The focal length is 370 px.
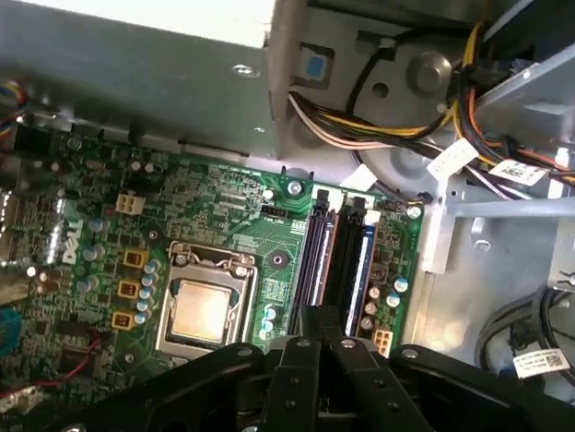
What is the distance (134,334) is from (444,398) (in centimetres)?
17.8

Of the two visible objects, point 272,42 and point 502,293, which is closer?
point 272,42

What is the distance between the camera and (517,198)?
0.216 m

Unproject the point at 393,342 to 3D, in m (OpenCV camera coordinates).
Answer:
(0.063, 0.076, 0.215)

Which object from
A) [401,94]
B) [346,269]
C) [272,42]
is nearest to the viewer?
[272,42]

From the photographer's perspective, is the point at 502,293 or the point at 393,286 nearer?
the point at 393,286

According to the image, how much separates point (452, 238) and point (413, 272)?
0.036 metres

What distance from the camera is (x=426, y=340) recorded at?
234mm

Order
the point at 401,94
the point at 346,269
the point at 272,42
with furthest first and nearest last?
the point at 401,94 → the point at 346,269 → the point at 272,42

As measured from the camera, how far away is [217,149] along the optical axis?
0.723 feet

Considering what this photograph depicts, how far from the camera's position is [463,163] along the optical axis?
196mm

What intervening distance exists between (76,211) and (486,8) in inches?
9.99

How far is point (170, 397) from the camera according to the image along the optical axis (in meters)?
0.086

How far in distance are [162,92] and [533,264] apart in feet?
0.799

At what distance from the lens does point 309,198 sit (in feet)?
0.713

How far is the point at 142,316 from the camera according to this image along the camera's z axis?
8.17 inches

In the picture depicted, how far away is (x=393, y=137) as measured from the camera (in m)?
0.217

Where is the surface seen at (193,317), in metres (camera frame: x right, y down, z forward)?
(-0.055, 0.059, 0.211)

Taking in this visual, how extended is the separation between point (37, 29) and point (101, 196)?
142 mm

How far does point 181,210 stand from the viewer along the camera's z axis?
0.706 feet

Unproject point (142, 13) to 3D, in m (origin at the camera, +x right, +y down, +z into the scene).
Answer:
(-0.029, -0.041, 0.073)

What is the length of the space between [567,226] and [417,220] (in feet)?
0.237

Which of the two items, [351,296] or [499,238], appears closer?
[351,296]
